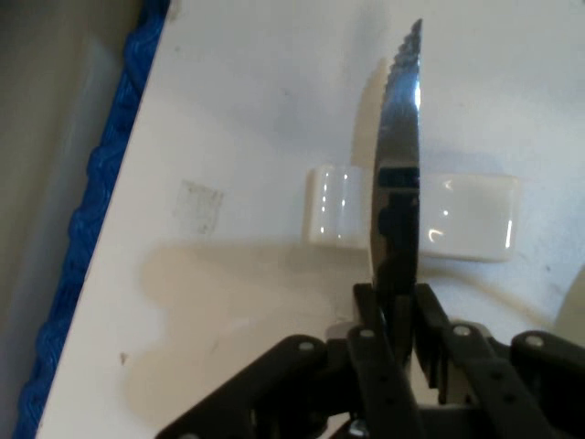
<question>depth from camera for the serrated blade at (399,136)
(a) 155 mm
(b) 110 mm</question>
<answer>a</answer>
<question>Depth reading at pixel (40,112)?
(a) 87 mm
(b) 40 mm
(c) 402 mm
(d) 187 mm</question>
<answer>c</answer>
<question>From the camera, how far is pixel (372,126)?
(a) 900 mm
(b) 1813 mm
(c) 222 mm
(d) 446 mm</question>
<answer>c</answer>
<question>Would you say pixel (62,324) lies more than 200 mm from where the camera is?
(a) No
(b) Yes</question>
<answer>b</answer>
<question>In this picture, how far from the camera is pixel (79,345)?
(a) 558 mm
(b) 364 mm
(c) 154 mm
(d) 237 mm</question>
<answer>d</answer>
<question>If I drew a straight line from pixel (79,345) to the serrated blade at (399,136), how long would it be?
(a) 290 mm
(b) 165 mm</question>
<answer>b</answer>
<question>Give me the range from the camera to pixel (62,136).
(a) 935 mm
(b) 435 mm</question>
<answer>b</answer>
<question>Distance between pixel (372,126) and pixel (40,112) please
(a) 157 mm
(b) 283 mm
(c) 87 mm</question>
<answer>b</answer>
